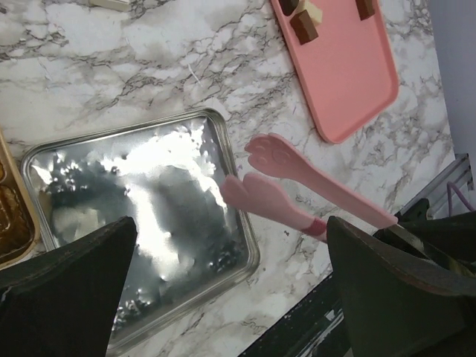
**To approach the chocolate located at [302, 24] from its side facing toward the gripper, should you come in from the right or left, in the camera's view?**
Left

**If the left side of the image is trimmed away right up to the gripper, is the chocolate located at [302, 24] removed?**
No

